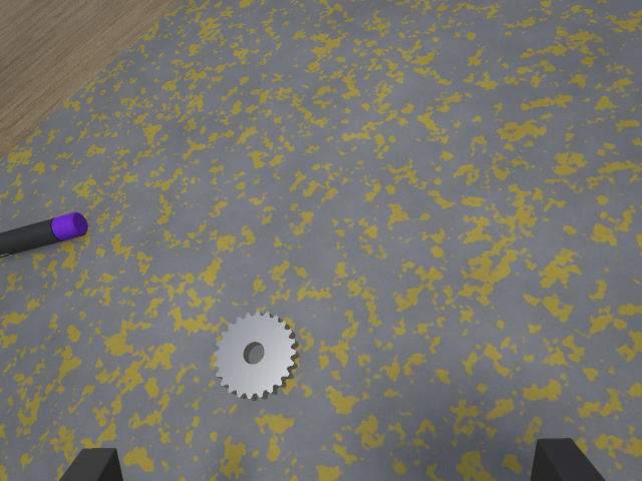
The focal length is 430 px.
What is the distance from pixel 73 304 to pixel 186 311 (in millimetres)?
76

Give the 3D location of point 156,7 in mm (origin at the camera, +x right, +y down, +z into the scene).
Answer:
(-780, -1109, 2059)

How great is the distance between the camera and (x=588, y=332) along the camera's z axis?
0.630 ft

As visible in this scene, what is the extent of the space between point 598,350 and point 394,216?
112 millimetres

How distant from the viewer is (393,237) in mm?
234

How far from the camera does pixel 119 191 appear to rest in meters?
0.294

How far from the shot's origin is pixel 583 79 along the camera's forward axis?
9.94 inches

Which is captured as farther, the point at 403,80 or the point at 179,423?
the point at 403,80

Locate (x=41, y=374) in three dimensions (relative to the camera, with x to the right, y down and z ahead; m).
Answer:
(-0.157, 0.075, 0.243)

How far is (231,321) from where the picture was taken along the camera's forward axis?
0.763 feet

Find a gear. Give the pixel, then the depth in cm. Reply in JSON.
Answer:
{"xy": [272, 361], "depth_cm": 21.0}

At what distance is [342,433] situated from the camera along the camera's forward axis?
19.5 centimetres

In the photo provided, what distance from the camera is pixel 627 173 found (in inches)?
8.70

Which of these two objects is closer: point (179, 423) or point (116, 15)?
point (179, 423)

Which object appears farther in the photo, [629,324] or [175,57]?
[175,57]

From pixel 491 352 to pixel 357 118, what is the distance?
161 mm

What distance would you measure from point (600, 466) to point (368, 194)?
16.2 cm

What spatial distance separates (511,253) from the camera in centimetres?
21.6
